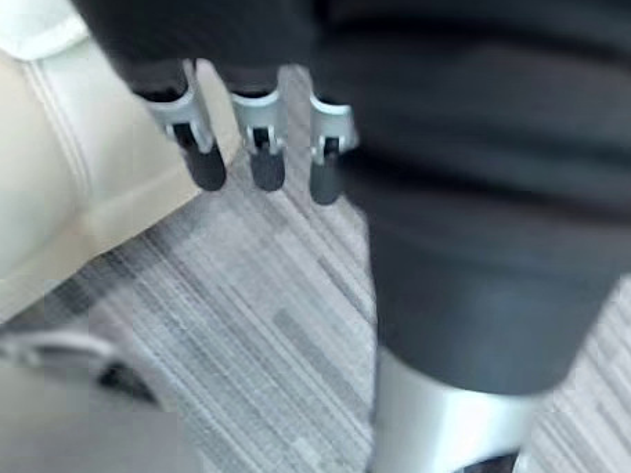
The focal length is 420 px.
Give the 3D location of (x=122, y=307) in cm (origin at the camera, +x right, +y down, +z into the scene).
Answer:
(-25.6, 9.5, 55.2)

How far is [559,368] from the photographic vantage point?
6.0cm

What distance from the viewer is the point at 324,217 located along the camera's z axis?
707 millimetres

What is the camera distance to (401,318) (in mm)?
66

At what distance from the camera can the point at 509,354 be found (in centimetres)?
5.8

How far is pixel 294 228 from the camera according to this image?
680 mm

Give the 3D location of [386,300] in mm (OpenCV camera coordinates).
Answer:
(12, 11, 68)

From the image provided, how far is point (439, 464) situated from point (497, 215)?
0.154ft

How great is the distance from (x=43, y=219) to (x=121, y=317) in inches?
12.07

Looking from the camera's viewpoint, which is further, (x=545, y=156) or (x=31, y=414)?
(x=31, y=414)

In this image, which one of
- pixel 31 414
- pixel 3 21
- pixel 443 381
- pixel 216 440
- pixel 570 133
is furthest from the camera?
pixel 216 440

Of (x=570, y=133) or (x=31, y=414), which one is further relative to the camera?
(x=31, y=414)

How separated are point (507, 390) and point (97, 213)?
0.323 metres

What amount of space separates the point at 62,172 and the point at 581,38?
0.283 m

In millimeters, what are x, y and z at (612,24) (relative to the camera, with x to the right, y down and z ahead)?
(29, -20, 42)

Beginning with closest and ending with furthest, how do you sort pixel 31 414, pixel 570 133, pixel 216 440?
1. pixel 570 133
2. pixel 31 414
3. pixel 216 440

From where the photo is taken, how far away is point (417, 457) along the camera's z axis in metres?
0.074

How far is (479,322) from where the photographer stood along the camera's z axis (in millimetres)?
59

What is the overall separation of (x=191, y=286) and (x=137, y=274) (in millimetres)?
72

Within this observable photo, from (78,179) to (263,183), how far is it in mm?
160

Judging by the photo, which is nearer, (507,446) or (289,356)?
(507,446)

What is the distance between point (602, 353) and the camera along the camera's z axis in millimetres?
869

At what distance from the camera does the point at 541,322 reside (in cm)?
5.7
